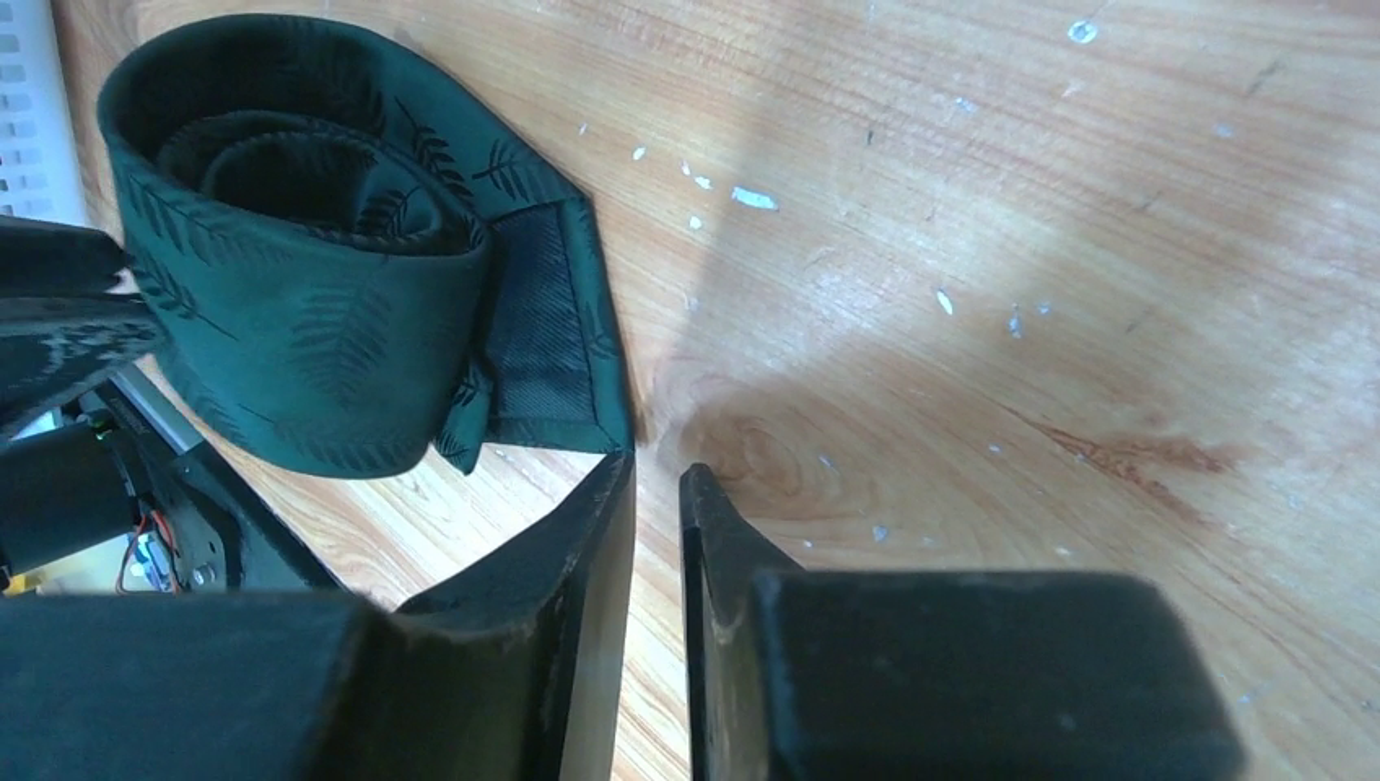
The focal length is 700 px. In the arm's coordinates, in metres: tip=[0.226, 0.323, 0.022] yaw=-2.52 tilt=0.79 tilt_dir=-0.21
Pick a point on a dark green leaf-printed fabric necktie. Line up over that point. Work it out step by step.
Dark green leaf-printed fabric necktie: at (362, 239)
Spot straight below the gripper: (673, 459)
Error right in the image ≈ -0.045 m
Error up in the image ≈ 0.049 m
Image right, in the arm's axes = (cos(yaw), sin(yaw)) = (cos(-2.52), sin(-2.52)) = (-0.813, -0.582)
Image up, in the arm's axes = (-sin(yaw), cos(yaw)) = (0.582, -0.813)
Move = error right · image right + error up · image up = -0.045 · (-0.813, -0.582) + 0.049 · (0.582, -0.813) = (0.065, -0.014) m
Target = tip + move = (0.226, 0.323) + (0.065, -0.014) = (0.291, 0.309) m
Length of the move = √(0.065² + (-0.014)²) = 0.066 m
Lined up to begin with (within 0.02 m)? 0.066 ≥ 0.02, so no
